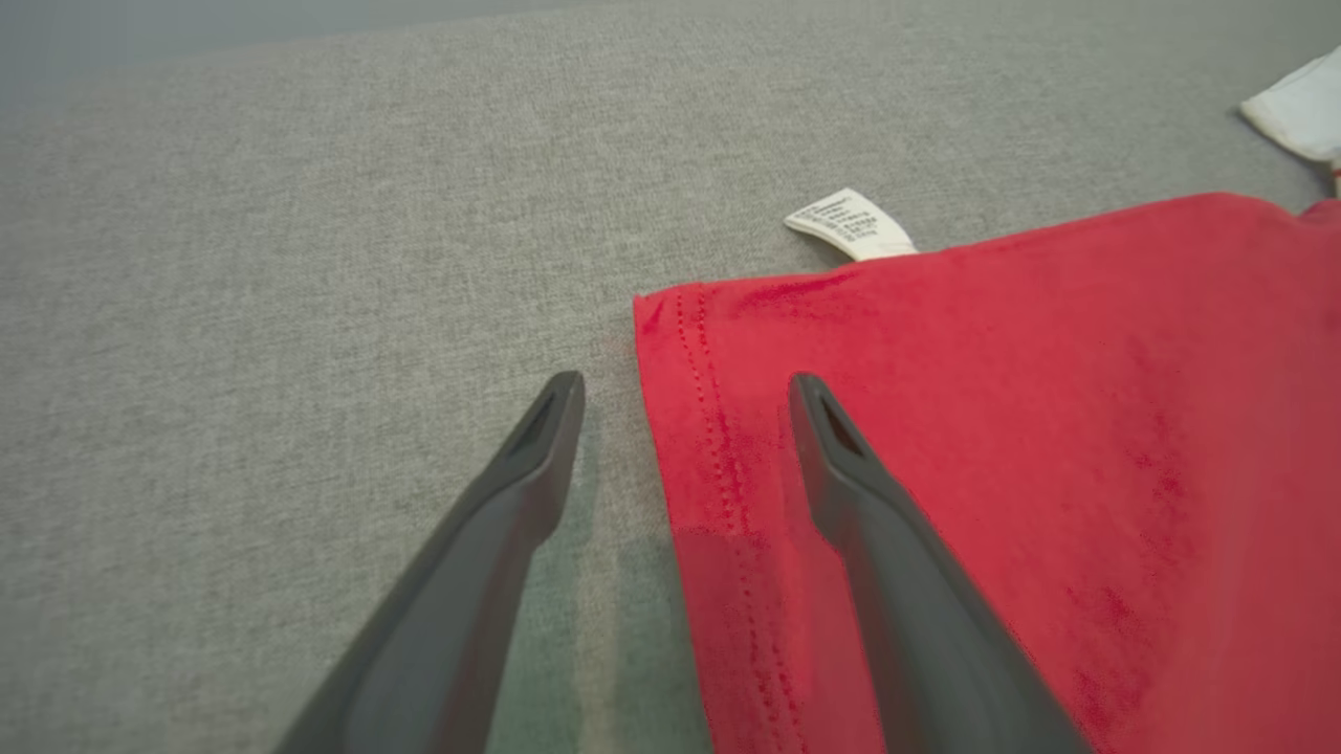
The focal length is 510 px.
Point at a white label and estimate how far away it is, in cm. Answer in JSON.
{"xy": [852, 224], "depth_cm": 14.3}
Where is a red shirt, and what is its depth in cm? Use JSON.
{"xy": [995, 419], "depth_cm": 12.1}
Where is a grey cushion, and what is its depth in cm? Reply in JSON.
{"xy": [262, 314], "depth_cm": 12.7}
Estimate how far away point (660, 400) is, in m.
0.118
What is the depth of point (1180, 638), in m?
0.099
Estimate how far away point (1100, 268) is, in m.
0.142
